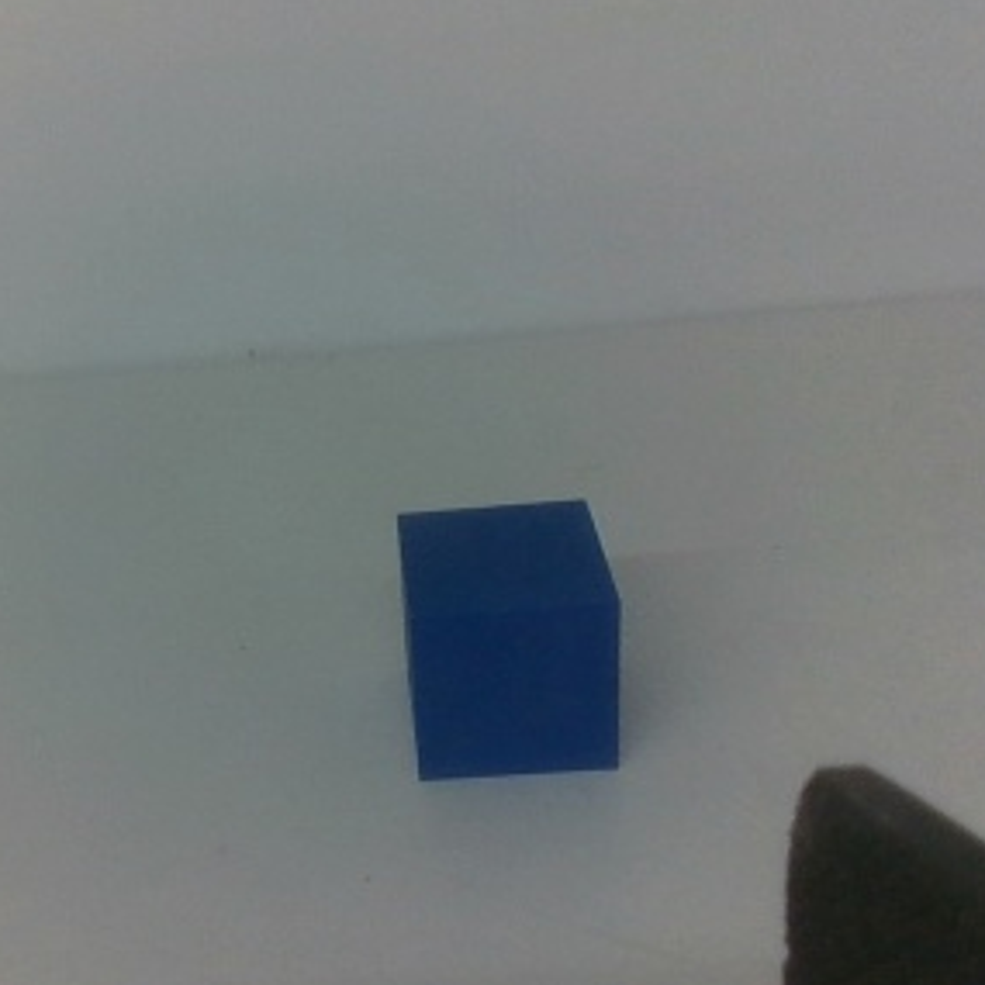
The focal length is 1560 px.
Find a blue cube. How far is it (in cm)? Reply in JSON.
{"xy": [513, 637], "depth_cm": 37.3}
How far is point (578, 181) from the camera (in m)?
0.598
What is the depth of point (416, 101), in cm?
58.5
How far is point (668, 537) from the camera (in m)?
0.487
